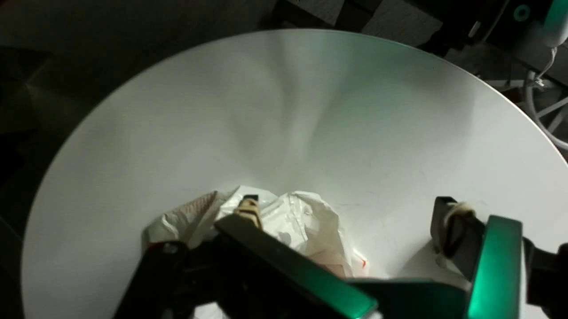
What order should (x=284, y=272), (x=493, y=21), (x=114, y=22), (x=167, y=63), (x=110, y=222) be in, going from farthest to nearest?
1. (x=114, y=22)
2. (x=110, y=222)
3. (x=167, y=63)
4. (x=493, y=21)
5. (x=284, y=272)

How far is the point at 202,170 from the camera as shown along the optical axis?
0.478 meters

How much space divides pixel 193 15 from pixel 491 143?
4.440ft

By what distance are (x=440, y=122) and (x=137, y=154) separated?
1.406 ft

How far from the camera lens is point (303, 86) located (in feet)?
1.452

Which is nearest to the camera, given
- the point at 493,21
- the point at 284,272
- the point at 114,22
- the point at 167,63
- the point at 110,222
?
the point at 284,272

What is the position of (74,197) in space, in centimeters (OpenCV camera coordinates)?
(-32.9, 5.7, 50.7)

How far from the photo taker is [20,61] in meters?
1.539

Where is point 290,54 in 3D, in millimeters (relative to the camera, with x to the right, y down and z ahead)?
(6, -143, 436)

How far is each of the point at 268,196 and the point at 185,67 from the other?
216mm

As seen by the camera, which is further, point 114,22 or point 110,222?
point 114,22

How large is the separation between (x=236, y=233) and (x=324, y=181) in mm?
356

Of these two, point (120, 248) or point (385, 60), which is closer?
point (385, 60)

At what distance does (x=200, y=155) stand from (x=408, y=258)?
1.105 ft

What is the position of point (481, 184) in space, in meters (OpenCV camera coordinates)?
(0.263, 0.032, 0.439)

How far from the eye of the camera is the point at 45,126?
5.274 feet

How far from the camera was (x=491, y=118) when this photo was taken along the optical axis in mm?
418

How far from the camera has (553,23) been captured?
1.167 feet

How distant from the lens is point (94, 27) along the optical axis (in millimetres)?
1475

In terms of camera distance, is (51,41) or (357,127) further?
(51,41)

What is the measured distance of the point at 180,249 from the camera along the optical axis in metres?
0.103

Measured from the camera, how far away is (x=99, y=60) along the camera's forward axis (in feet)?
4.952

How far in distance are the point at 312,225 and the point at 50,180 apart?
411 millimetres
